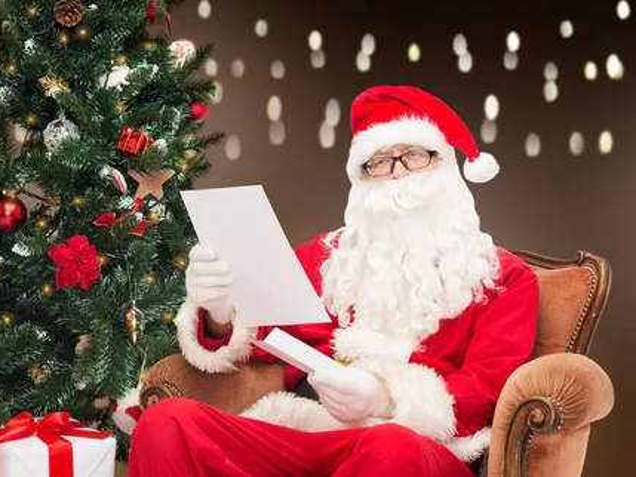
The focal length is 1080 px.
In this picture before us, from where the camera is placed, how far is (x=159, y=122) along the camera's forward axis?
3275 millimetres

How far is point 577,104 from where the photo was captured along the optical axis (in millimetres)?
4159

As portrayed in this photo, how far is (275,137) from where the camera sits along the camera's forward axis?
4346 mm

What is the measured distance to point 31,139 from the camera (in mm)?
3259

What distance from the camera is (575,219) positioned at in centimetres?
414

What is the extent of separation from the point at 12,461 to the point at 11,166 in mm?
891

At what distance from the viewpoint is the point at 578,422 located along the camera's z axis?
2.24 meters

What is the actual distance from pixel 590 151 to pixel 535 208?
301mm

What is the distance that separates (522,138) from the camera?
4.20 metres

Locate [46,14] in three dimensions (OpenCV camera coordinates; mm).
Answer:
(-798, -661, 3191)

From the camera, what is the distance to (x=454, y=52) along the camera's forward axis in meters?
4.27

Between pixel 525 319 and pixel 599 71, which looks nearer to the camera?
pixel 525 319

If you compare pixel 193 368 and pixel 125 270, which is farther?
pixel 125 270

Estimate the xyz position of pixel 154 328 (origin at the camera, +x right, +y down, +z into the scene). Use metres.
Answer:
(-0.49, 0.27, 3.27)

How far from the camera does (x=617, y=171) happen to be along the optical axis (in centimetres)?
410

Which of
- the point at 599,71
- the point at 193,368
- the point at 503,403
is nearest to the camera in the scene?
the point at 503,403

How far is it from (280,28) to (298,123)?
15.3 inches

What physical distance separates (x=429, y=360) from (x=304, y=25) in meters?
2.11

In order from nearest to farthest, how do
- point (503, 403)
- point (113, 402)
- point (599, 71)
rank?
point (503, 403) < point (113, 402) < point (599, 71)

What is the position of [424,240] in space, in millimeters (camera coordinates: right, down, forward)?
(277, 6, 2789)

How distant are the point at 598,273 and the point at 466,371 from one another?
0.50m

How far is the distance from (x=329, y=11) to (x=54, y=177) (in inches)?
64.3

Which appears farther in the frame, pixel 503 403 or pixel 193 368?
pixel 193 368
